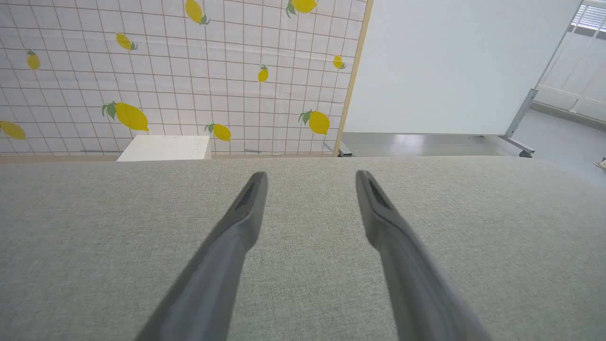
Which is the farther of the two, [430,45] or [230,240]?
[430,45]

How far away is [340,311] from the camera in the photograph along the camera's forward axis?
5.99 inches

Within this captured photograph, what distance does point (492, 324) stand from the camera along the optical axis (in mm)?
156

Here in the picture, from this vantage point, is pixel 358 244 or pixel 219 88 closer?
pixel 358 244

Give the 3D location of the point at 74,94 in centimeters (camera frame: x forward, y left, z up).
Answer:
(62.0, 63.7, 18.8)

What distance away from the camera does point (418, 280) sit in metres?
0.062

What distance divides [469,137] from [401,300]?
5.624 feet

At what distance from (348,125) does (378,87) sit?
21.3 centimetres

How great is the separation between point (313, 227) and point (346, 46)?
672mm

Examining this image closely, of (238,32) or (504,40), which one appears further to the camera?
(504,40)

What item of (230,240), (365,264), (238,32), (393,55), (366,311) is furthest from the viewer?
(393,55)

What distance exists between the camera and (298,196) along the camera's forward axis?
0.251 metres

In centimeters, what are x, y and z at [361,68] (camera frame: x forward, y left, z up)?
(97.1, -25.0, 39.1)

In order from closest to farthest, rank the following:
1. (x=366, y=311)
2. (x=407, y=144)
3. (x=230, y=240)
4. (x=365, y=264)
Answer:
1. (x=230, y=240)
2. (x=366, y=311)
3. (x=365, y=264)
4. (x=407, y=144)

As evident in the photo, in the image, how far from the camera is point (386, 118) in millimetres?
1143

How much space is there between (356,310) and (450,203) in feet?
0.631

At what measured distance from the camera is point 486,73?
1130 mm

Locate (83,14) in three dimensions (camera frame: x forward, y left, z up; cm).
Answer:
(52.9, 53.1, 35.7)

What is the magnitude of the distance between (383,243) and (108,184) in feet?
0.916

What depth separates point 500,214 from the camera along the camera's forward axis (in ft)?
0.876

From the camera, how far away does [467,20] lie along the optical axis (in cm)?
95.9

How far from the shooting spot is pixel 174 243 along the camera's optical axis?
0.181 metres

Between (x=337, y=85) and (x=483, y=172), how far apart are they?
531mm
